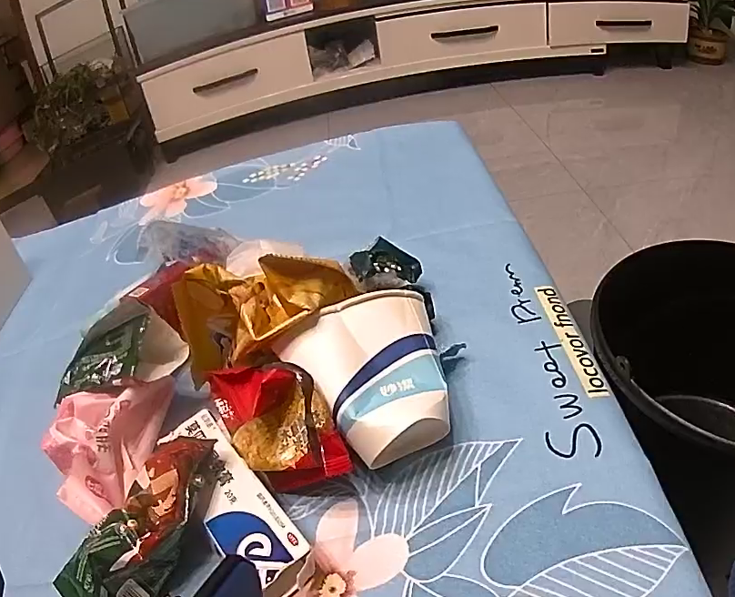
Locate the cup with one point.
[382, 374]

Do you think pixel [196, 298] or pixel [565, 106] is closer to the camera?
Pixel [196, 298].

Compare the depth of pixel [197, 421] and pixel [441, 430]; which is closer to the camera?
Pixel [441, 430].

